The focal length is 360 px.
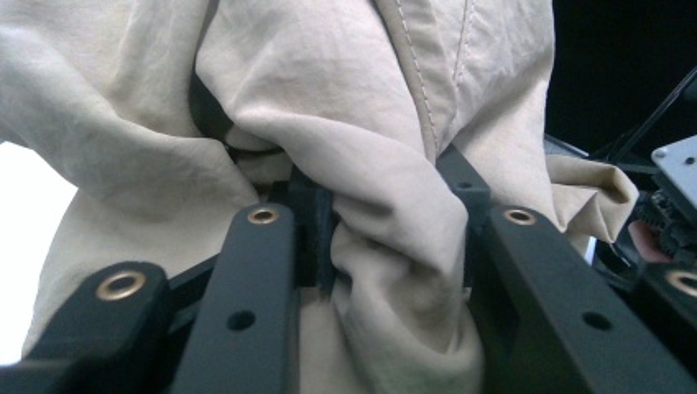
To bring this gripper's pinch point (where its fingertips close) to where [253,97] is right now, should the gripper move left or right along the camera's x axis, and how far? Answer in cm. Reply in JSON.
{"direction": "left", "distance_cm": 2.9}

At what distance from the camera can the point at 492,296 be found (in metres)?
0.079

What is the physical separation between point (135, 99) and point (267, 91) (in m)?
0.047

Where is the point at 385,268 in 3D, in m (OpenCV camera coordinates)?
(0.009, 0.017, 0.085)

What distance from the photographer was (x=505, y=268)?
0.241 ft

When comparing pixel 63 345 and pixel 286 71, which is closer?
pixel 63 345

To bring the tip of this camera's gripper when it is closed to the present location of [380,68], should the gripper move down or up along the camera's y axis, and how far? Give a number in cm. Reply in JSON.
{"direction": "up", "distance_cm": 2.9}

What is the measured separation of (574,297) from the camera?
6.0 centimetres

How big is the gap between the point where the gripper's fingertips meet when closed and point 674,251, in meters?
0.295

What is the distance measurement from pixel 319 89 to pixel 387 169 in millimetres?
27

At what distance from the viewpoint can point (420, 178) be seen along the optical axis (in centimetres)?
8.4

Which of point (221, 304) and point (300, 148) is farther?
point (300, 148)

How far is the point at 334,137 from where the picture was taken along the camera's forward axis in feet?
0.273

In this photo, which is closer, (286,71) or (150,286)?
(150,286)

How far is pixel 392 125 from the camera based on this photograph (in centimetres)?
9.0

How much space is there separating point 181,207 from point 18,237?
31.5cm

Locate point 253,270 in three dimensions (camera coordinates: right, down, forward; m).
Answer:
(-0.018, 0.014, 0.067)

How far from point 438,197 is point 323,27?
0.169 feet

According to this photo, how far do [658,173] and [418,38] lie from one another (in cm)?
29.1

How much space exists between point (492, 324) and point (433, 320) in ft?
0.042

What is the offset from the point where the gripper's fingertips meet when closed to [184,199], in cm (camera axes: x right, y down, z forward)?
(-5.5, 0.5, 0.2)

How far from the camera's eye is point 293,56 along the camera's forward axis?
3.54 inches

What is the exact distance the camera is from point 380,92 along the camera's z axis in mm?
90

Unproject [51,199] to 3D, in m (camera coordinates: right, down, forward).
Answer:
(-0.284, 0.002, 0.338)

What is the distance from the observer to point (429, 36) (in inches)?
3.78
